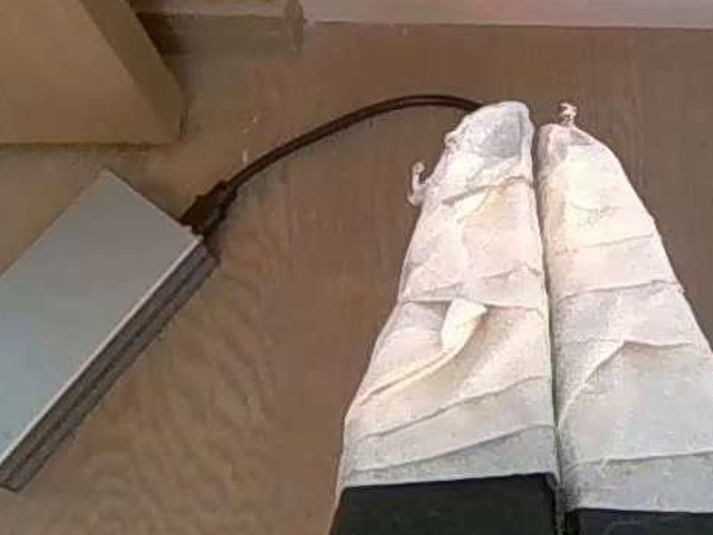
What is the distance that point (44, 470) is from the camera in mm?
765

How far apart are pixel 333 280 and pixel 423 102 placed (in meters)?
0.17

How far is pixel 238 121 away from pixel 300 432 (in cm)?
26.6

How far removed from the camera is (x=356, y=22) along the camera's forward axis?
86.0 cm

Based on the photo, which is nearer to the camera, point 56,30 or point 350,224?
point 56,30

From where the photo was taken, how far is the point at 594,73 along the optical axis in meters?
0.81

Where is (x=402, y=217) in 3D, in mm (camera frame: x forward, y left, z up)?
(789, -38, 40)

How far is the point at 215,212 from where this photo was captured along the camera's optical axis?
0.81 m

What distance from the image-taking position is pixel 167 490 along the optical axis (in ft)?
2.45

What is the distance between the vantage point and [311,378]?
75.9cm

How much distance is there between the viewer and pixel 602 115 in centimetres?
79.1

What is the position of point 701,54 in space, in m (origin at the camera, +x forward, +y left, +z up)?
(0.805, -0.287, 0.176)

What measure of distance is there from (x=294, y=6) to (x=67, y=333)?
12.52 inches

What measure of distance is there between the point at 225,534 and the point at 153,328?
6.29 inches

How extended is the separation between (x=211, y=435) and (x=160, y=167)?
0.23 meters

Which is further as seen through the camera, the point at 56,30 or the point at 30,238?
the point at 30,238

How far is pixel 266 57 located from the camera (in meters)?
0.86

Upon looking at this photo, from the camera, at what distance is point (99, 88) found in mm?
737

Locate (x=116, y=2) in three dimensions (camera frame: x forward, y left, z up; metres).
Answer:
(0.684, 0.162, 0.181)

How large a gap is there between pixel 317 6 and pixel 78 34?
0.24m
